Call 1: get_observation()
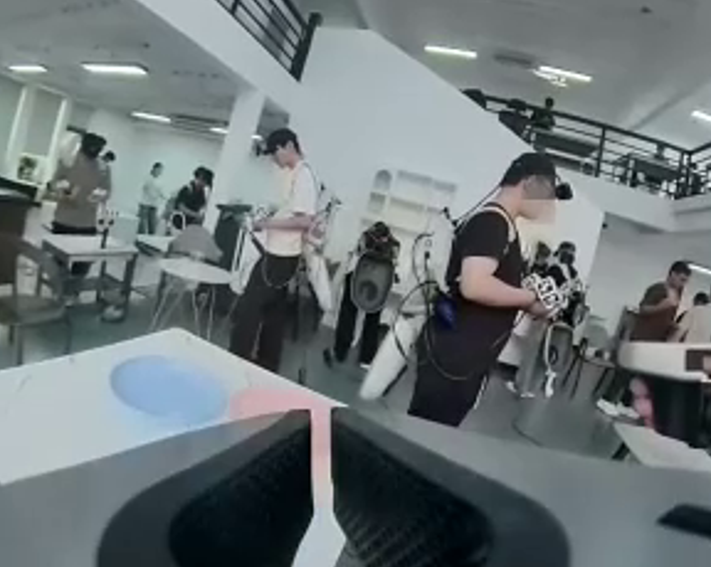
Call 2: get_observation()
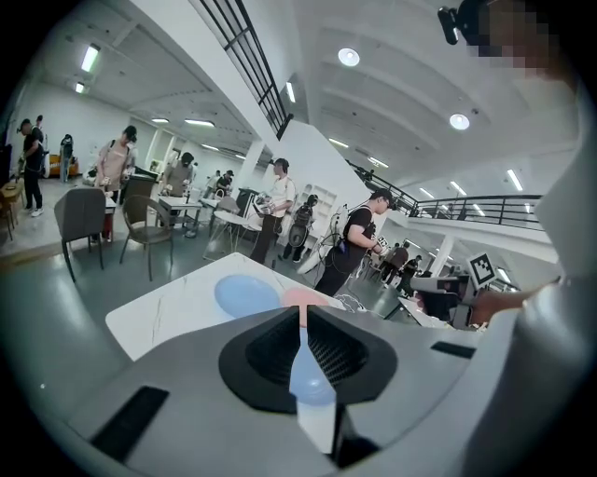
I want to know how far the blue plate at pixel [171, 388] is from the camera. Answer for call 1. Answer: about 0.77 meters
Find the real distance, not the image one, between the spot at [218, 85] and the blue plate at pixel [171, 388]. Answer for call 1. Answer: about 4.83 meters
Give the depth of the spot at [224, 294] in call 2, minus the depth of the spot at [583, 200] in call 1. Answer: -3.45 meters
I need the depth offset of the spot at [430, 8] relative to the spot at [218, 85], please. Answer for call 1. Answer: about 1.88 meters
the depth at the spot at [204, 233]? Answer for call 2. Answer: about 2.48 meters
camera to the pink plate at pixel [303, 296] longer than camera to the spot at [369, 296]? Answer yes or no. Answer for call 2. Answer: no
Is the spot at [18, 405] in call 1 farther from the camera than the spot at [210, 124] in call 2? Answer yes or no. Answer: no
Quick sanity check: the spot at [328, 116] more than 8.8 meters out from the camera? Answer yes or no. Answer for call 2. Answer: no
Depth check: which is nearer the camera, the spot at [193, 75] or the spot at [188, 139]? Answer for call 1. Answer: the spot at [193, 75]
